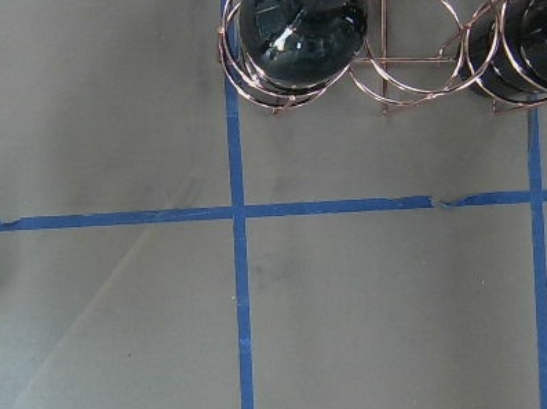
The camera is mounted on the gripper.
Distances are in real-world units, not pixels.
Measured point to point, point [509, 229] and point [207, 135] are two hundred fifty-one millimetres apart.
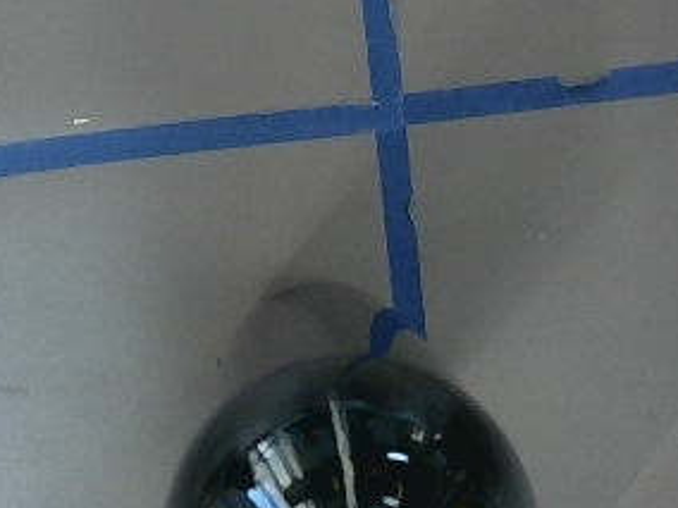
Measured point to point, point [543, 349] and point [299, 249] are eighty-six millimetres apart.
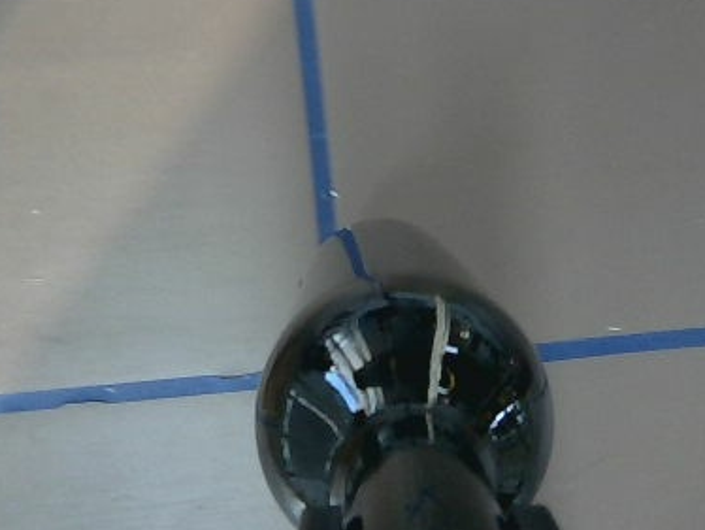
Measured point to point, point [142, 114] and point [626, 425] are two hundred ninety-nine millimetres apart.
